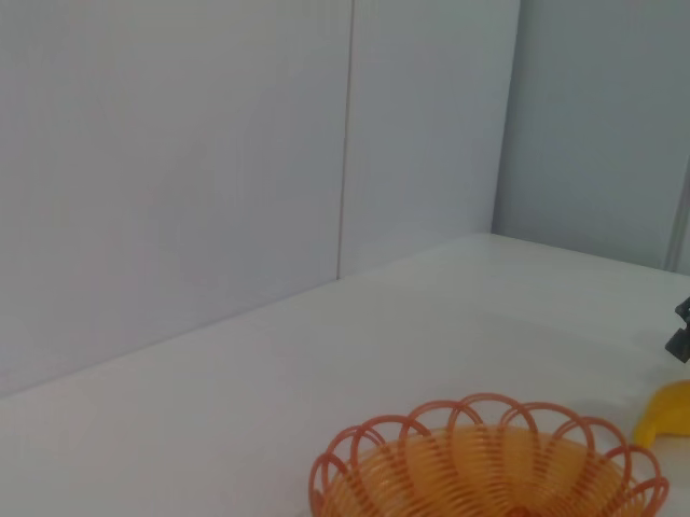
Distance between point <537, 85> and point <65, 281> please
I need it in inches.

26.7 inches.

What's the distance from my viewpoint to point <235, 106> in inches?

20.8 inches.

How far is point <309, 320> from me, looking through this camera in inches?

23.3 inches.

